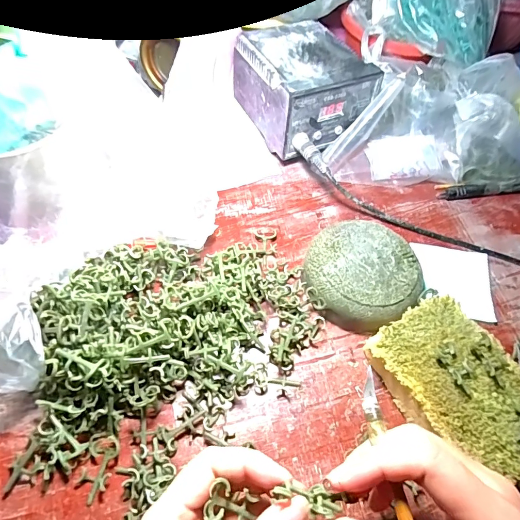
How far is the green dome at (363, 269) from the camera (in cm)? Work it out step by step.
Opposite edges: (302, 276), (423, 276)
Real span ≈ 11.1 cm
Span in pixels = 423 − 302 = 121 px
Focal length ≈ 380 px
Depth = focal length × real span ÷ span in pixels = 380 × 11.1 ÷ 121 = 34.9 cm
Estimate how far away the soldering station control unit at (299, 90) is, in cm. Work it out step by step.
Opposite edges: (233, 86), (381, 86)
Real span ≈ 17.4 cm
Span in pixels = 381 − 233 = 148 px
Depth = focal length × real span ÷ span in pixels = 380 × 17.4 ÷ 148 = 44.7 cm
